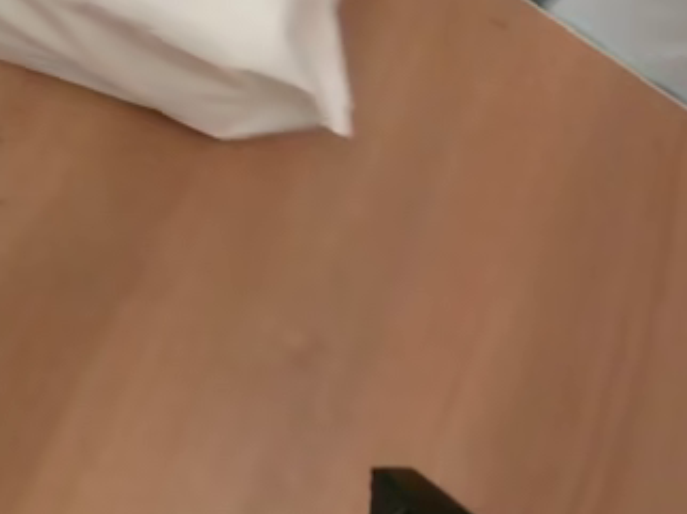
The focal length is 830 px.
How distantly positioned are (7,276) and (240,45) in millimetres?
97

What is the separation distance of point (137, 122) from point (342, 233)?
0.08 m

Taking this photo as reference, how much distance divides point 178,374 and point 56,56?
10.3 cm

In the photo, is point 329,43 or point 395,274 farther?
point 395,274

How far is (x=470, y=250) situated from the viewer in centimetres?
30.5

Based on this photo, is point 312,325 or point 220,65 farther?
point 312,325

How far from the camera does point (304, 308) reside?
27.3 cm

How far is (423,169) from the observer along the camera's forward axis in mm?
304

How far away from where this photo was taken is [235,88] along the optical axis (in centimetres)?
24.1

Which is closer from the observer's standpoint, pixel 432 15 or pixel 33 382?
pixel 33 382

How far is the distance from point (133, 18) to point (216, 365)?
0.11 meters

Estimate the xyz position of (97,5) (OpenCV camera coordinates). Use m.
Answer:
(-0.064, -0.066, 0.211)

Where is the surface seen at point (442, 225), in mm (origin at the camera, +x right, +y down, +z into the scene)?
(34, -11, 303)

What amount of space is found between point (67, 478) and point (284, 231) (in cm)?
10.5

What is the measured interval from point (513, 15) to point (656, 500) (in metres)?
0.19

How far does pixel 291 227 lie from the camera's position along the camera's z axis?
10.94 inches

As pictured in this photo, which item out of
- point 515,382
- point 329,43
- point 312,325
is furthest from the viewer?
point 515,382

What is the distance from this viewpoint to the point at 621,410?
31.7 cm

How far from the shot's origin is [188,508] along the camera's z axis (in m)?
0.24

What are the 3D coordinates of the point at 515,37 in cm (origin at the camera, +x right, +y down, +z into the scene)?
(6.6, -8.6, 33.5)

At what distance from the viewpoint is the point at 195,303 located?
0.847ft

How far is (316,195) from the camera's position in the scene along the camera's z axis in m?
0.28

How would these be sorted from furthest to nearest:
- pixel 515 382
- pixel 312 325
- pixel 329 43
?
pixel 515 382 → pixel 312 325 → pixel 329 43
